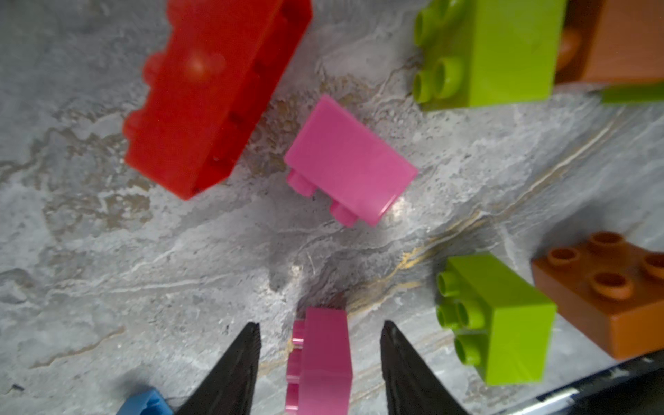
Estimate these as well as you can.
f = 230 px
- If things can only be pushed leftward in the camera's view, which of the lime green lego brick at [499, 314] or the pink studded plastic cube at [340, 160] should be pushed to widen the gap between them?
- the pink studded plastic cube
- Which way would a fan aimed from the pink studded plastic cube at [340, 160] at the lime green lego brick at [499, 314] push the air, right or left as seen by the camera?
- right
